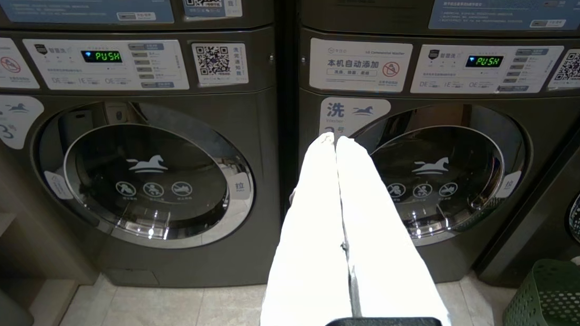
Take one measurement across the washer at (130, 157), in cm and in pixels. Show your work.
True size ≈ 64.0 cm
Endpoints: (12, 159), (276, 156)
Apparent size = √((276 - 12)² + (159 - 156)²) = 264 px
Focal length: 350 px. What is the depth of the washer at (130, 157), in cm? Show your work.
Distance = focal length × true size / apparent size = 350 × 64.0 / 264 = 84.8 cm
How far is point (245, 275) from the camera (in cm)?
124.9
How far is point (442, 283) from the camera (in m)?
1.340
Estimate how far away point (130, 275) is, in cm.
123.9
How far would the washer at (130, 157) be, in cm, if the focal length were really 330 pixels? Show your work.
Distance = focal length × true size / apparent size = 330 × 64.0 / 264 = 80.0 cm
